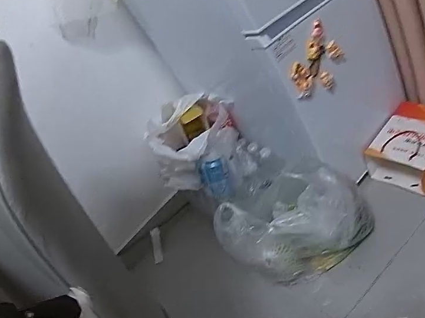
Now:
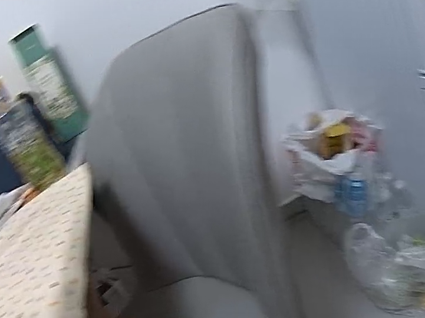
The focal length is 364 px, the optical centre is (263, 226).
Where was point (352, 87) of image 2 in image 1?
[195, 68]
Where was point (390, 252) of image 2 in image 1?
[259, 225]
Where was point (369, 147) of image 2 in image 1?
[225, 123]
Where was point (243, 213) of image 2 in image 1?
[21, 238]
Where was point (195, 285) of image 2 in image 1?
hidden
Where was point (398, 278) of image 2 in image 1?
[279, 249]
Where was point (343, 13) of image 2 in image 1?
out of view
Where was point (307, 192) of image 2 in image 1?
[176, 184]
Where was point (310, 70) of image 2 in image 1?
[156, 63]
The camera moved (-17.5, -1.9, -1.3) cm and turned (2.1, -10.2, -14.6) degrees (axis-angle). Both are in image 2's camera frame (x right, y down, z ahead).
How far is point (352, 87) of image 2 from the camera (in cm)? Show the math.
Match in image 1: (195, 68)
Lens distortion: too large to triangulate
Depth by eye ~ 101.7 cm
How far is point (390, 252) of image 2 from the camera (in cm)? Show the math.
Match in image 1: (259, 225)
Lens distortion: too large to triangulate
Depth by eye ~ 87.5 cm
